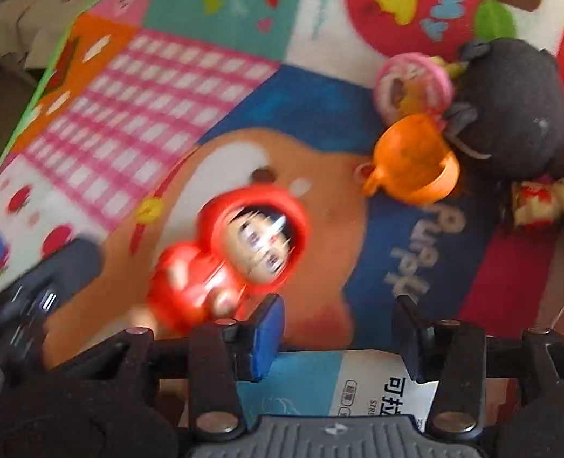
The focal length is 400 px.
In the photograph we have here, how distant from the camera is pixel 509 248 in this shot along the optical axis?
0.19 meters

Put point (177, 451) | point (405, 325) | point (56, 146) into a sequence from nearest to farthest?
1. point (177, 451)
2. point (405, 325)
3. point (56, 146)

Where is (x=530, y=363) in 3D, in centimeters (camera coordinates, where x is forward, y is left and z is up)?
(7.0, -5.1, -3.0)

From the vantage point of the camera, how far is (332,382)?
169 mm

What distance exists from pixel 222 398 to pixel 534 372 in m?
0.06

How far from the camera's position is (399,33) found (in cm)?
25.8

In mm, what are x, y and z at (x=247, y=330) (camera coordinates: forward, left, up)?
(107, 10, -28)

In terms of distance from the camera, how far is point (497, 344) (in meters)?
0.09

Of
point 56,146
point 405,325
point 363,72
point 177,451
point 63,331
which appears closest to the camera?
point 177,451

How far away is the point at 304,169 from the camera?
0.24 meters

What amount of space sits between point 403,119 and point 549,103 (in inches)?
3.36

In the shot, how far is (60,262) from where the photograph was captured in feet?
0.45

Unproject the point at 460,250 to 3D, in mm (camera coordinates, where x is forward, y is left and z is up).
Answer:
(195, -92, -12)

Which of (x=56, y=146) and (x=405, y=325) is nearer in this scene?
(x=405, y=325)

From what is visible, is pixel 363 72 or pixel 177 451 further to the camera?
pixel 363 72

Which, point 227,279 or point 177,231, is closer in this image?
point 227,279

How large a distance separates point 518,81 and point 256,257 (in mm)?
158

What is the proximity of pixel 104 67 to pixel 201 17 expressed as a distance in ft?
0.40

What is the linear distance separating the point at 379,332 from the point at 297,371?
4.2 centimetres

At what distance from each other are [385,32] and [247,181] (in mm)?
150

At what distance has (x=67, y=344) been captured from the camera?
201 millimetres

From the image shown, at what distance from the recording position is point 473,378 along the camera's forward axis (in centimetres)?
6.6

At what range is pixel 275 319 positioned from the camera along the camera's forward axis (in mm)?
128
